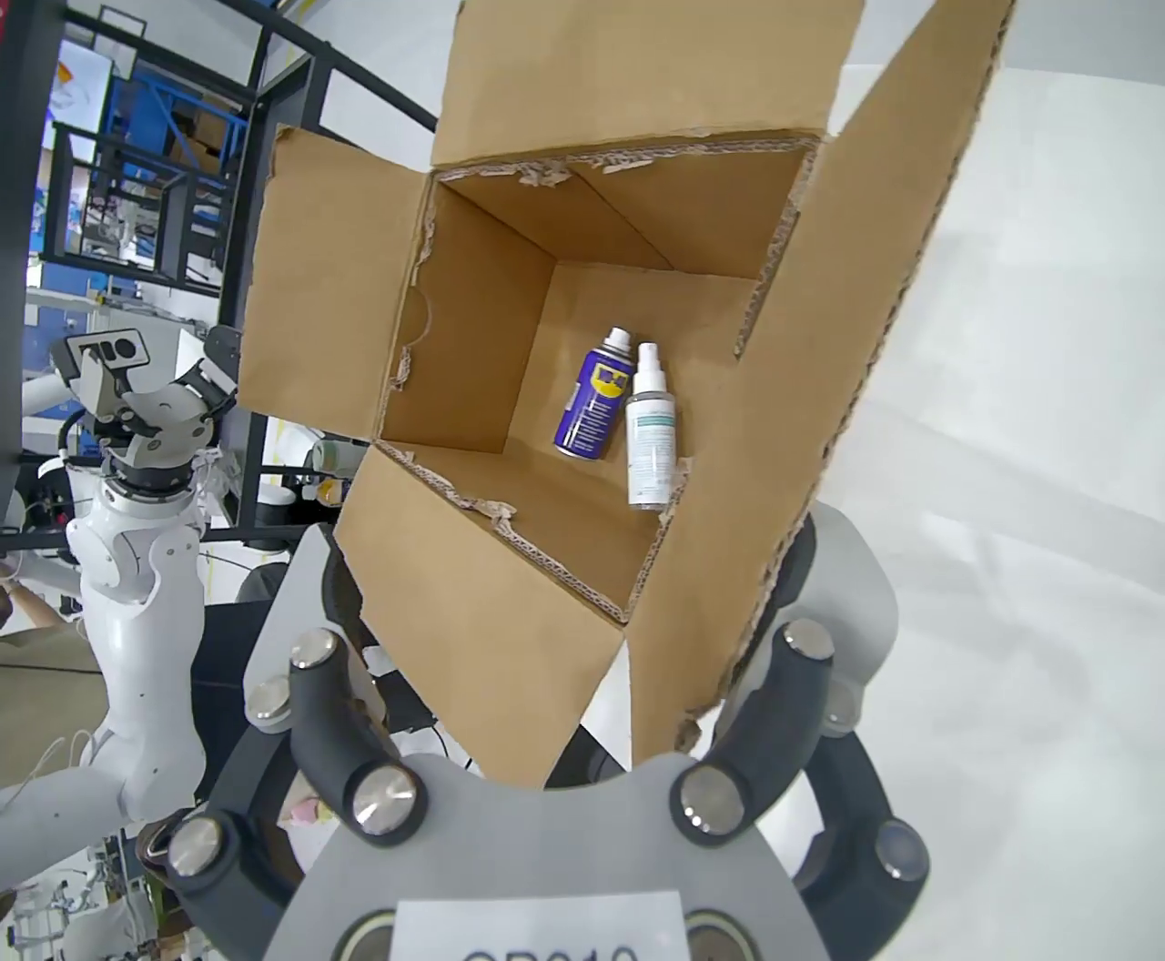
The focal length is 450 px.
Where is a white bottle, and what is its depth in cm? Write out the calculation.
Pixel: (649, 409)
Edges: (648, 342), (653, 509)
Apparent size = √((653 - 648)² + (509 - 342)²) = 167 px
Real size ≈ 14.0 cm
Distance from the camera = focal length × real size / apparent size = 450 × 14.0 / 167 = 37.7 cm
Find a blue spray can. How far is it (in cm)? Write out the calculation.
Pixel: (604, 379)
Edges: (574, 456), (623, 330)
Apparent size = √((623 - 574)² + (456 - 330)²) = 135 px
Real size ≈ 12.2 cm
Distance from the camera = focal length × real size / apparent size = 450 × 12.2 / 135 = 40.7 cm
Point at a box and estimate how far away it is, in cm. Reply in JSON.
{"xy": [637, 165], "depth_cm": 23.0}
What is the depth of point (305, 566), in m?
0.10
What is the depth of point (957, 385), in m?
0.26
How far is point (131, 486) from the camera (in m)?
0.36
